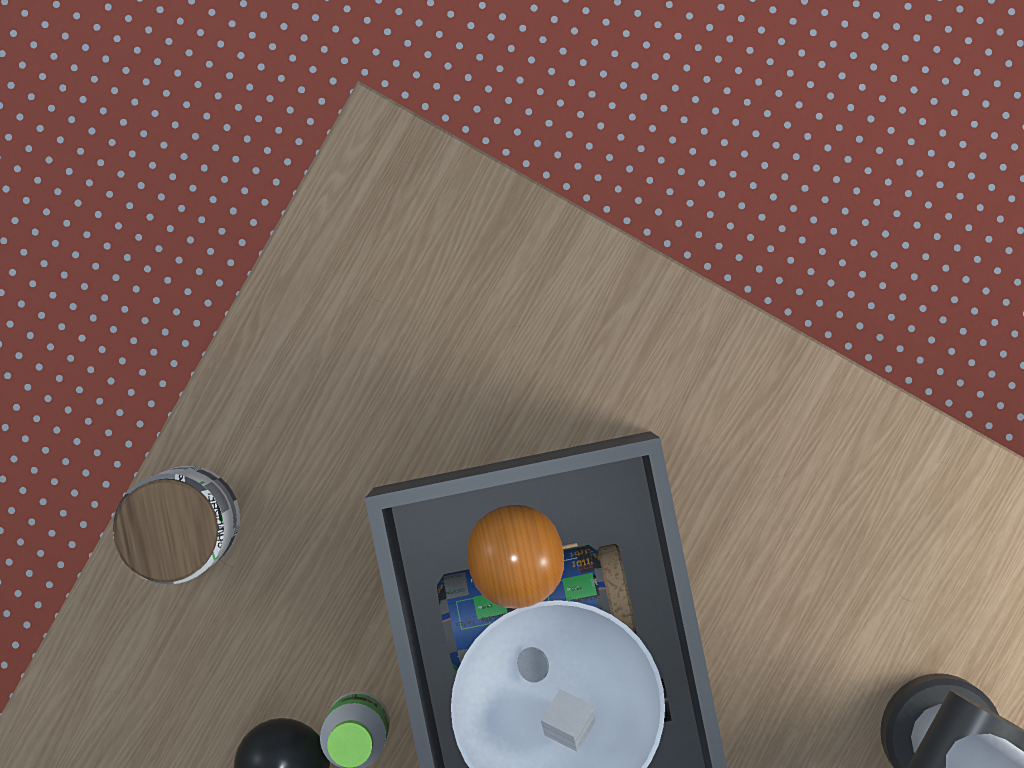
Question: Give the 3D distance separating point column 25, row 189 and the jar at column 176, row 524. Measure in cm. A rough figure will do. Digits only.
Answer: 105

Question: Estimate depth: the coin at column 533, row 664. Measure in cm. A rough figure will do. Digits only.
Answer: 179

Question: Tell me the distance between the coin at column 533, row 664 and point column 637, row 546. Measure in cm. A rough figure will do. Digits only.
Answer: 13

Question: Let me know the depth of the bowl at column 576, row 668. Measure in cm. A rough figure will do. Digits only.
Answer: 180

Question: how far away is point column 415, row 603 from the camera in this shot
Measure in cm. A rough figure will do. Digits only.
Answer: 186

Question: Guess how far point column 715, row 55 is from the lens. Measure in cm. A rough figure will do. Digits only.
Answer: 270

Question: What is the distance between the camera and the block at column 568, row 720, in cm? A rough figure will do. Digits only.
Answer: 176

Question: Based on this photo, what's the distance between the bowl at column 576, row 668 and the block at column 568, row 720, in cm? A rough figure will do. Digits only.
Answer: 5

